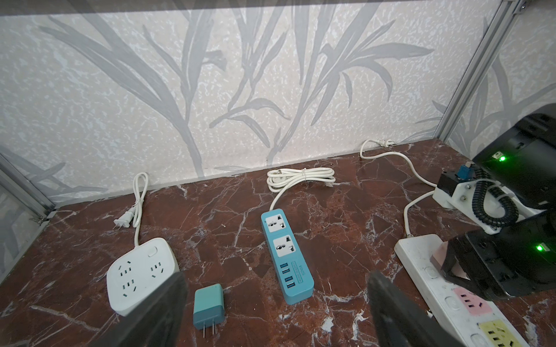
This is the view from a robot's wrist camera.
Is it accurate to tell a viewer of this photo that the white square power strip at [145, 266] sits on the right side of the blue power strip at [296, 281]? No.
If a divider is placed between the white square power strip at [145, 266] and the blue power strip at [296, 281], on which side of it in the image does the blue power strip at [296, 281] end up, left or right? Right.
